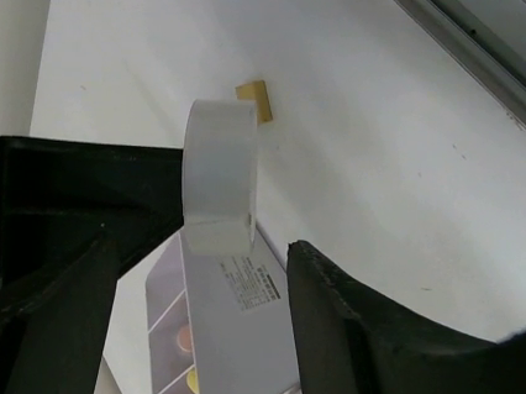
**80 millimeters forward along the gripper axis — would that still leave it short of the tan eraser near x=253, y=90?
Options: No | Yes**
Yes

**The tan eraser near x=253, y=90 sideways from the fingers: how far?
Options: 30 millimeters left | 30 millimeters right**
30 millimeters right

